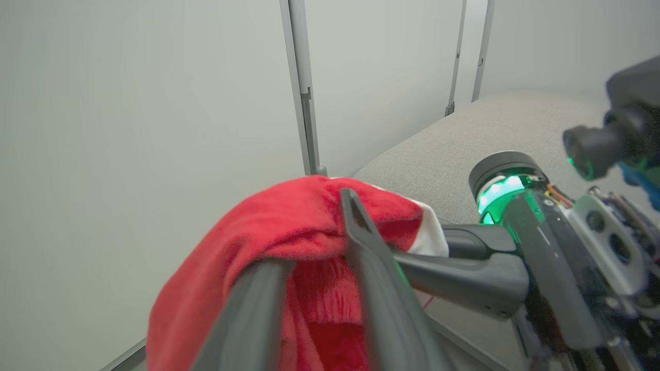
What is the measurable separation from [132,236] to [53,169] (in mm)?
178

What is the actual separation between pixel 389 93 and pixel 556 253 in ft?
3.31

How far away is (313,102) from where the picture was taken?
74.3 cm

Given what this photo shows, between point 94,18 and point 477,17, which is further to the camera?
point 477,17

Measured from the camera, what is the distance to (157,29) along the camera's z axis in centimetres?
42.8

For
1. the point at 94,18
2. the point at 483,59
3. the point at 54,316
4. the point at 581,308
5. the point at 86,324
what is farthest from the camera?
the point at 483,59

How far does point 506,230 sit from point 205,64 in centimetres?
56.6

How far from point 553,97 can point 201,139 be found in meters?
1.16

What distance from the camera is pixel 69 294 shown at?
43.4cm

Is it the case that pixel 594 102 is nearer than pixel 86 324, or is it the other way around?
pixel 86 324

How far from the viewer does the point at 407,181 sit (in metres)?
0.52

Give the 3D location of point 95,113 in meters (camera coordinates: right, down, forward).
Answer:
(-0.382, -0.106, 0.399)

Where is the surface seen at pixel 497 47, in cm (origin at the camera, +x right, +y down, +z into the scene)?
(86.9, -66.9, 125.6)

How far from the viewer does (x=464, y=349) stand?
0.49 metres

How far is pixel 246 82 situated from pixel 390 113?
0.67m

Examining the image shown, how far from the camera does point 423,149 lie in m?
0.62

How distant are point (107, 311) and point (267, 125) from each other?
0.53m

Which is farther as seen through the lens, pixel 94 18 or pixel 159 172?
pixel 159 172

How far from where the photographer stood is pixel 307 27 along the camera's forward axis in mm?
650

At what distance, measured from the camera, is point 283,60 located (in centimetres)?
62.9

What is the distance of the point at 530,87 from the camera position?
3.909ft

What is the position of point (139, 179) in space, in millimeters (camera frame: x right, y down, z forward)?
(-359, 3, 473)

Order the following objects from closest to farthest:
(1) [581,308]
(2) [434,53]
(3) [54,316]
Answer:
(1) [581,308]
(3) [54,316]
(2) [434,53]
